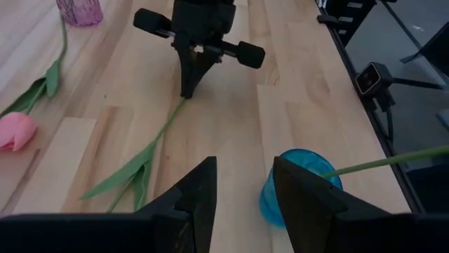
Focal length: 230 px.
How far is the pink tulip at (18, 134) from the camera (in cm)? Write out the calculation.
Real size ≈ 4.6 cm
Opposite edges: (18, 112), (18, 150)
Size in the image = 150 − 112 = 38 px
Distance from the camera = focal length × real size / size in the image = 230 × 4.6 / 38 = 27.8 cm
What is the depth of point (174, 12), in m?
0.263
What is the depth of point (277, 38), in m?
0.491
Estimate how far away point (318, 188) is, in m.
0.073
